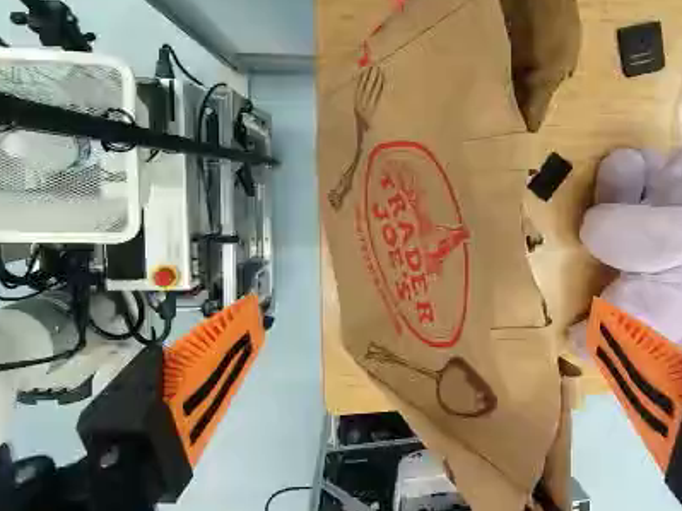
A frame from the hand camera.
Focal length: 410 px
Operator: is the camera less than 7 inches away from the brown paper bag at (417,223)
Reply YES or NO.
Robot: NO
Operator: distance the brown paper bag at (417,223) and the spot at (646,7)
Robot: About 18.5 inches
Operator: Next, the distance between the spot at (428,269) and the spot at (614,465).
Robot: About 60.6 inches
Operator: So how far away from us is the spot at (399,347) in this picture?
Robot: About 16.4 inches
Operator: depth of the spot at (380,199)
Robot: About 15.7 inches
